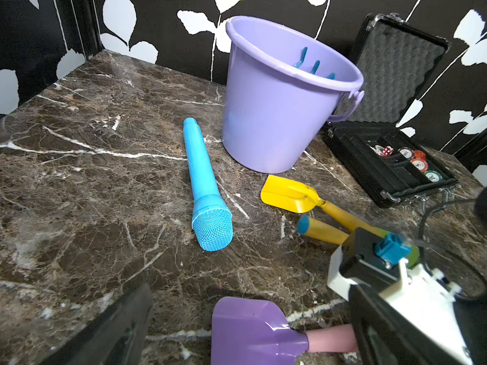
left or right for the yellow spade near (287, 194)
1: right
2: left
1
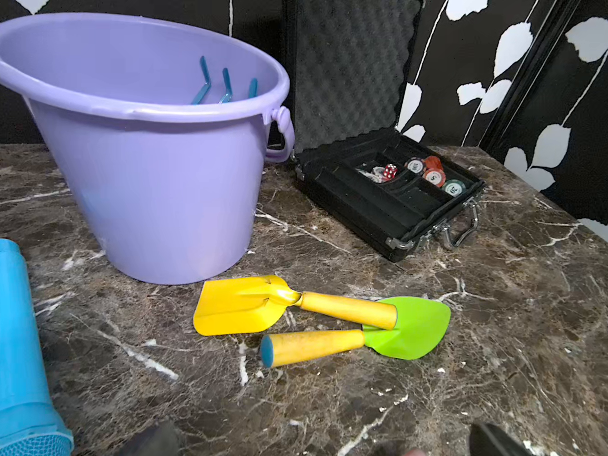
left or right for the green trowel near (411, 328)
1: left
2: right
2
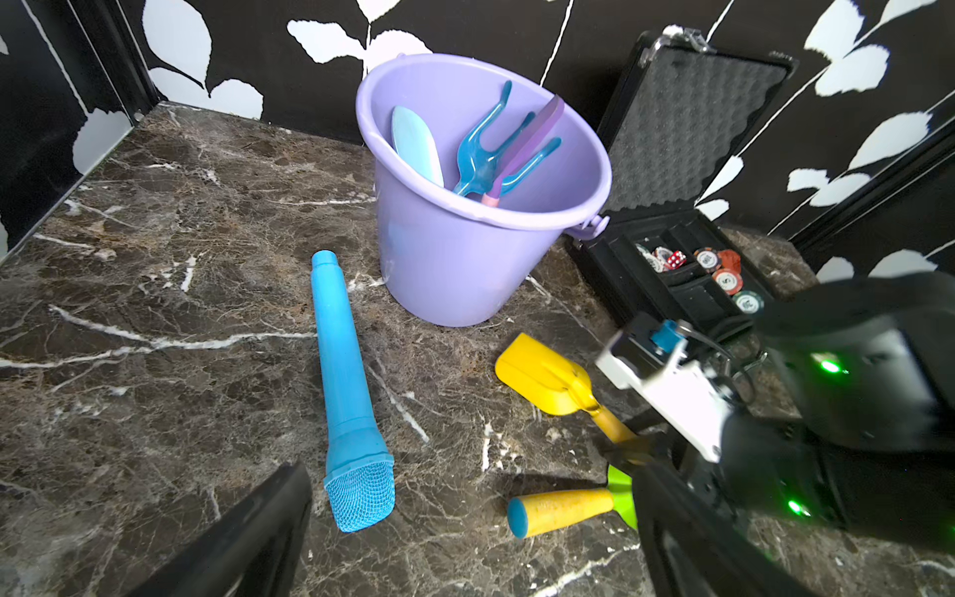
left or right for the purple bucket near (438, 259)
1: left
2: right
1
